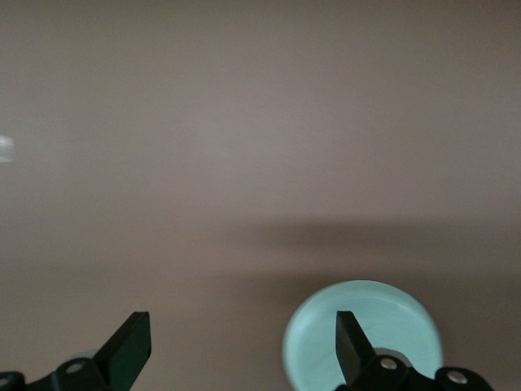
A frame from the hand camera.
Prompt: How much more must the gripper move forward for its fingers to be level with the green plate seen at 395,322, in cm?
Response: 16

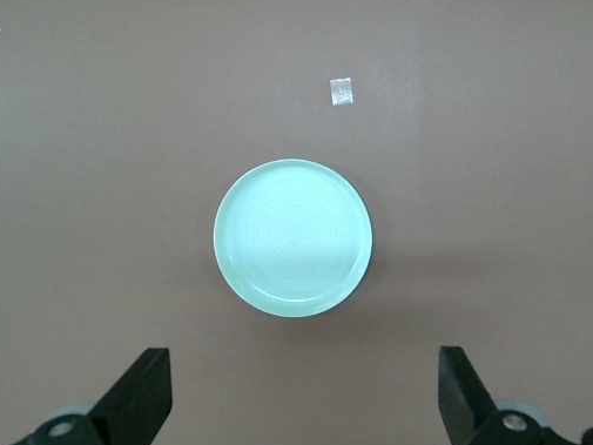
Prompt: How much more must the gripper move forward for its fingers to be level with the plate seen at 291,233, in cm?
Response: 38

